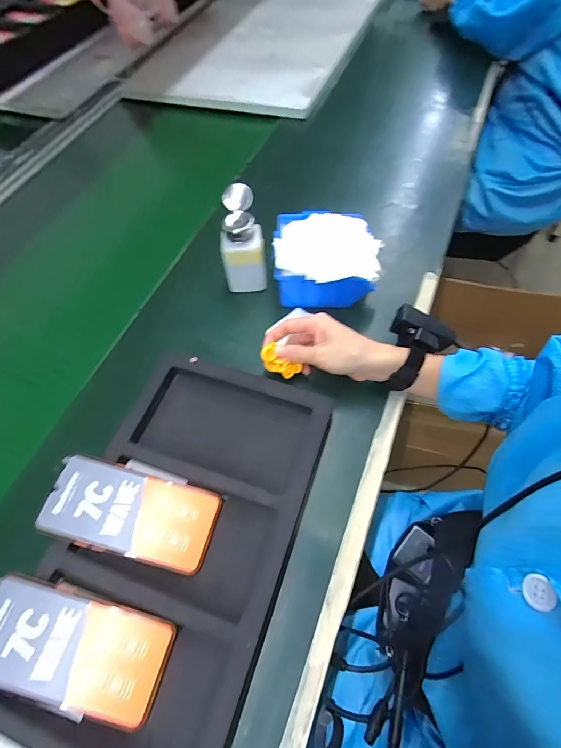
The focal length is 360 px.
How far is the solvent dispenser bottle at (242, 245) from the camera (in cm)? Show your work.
Endpoints: (237, 182), (245, 293)
Physical span ≈ 15.1 cm
Span in the image = √((245 - 237)² + (293 - 182)²) = 111 px
Distance from the camera = focal length · physical span / span in the image = 360 · 15.1 / 111 = 49.0 cm
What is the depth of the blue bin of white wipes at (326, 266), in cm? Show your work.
Endpoints: (273, 264), (380, 264)
Physical span ≈ 15.1 cm
Span in the image = 380 - 273 = 107 px
Distance from the camera = focal length · physical span / span in the image = 360 · 15.1 / 107 = 50.8 cm
